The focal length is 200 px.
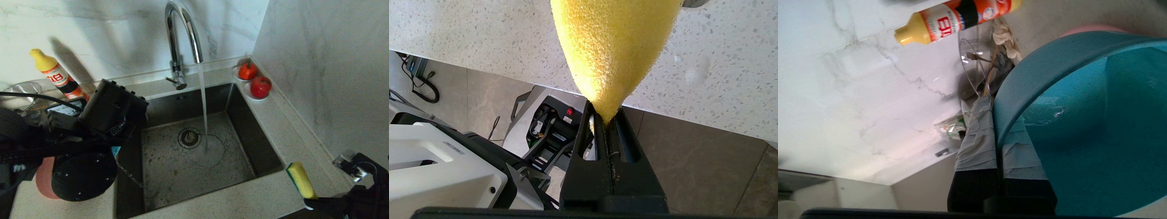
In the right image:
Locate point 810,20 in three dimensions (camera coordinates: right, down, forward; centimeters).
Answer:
(-26.8, -15.2, 32.1)

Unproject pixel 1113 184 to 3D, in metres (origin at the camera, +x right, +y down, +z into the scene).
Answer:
(0.114, 0.058, 0.159)

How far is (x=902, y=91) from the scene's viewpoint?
597 millimetres

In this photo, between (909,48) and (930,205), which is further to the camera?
(930,205)

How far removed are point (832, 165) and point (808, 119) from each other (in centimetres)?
37.0

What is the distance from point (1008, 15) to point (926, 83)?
1.055 feet

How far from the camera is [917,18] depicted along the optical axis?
12.59 inches

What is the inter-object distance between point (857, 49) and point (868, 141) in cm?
46.3

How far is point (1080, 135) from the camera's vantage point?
0.599 feet

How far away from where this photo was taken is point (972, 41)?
1.715ft

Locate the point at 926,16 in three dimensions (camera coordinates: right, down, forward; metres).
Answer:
(-0.075, -0.157, 0.320)

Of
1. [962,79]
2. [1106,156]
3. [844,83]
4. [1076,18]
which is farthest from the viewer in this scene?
[962,79]

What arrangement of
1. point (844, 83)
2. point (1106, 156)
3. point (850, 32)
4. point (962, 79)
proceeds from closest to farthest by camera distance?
1. point (1106, 156)
2. point (850, 32)
3. point (844, 83)
4. point (962, 79)

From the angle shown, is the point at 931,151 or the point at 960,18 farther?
the point at 931,151

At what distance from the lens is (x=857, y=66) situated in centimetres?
44.1

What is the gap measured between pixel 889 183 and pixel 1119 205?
1.546 meters

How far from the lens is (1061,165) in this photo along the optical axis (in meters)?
0.181

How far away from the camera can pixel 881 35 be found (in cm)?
40.7

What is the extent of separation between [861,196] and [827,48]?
95.8cm

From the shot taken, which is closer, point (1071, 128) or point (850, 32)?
point (1071, 128)

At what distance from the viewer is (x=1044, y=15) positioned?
1.102 feet

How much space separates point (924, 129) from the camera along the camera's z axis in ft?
2.998

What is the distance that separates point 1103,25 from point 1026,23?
0.167 metres
